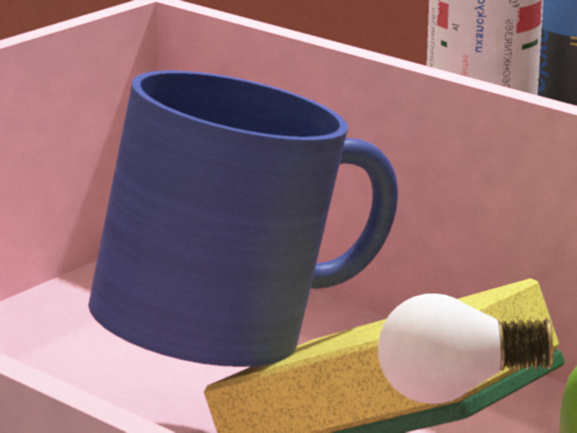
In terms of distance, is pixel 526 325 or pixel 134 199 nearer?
pixel 526 325

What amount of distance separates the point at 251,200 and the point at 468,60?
24.5 cm

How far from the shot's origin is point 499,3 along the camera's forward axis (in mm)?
857

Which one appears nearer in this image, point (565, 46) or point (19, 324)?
point (19, 324)

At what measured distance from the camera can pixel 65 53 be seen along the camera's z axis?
83.5 cm

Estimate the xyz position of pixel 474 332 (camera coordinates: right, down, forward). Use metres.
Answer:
(0.059, 0.037, 0.597)

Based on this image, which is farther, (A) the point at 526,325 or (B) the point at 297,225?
(B) the point at 297,225

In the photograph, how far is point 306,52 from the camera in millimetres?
818

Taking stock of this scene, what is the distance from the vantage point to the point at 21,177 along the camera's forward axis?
0.83m

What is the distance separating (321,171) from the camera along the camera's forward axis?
0.67 m

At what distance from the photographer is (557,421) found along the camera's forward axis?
74.7 cm

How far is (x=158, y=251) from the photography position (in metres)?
0.66

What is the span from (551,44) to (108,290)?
32.4 cm

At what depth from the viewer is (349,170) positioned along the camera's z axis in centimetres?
82.2

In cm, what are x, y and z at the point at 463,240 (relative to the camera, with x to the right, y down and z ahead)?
(7.4, 1.0, 79.0)

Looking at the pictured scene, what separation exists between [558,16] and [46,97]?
253 millimetres

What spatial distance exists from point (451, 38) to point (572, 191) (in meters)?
0.15
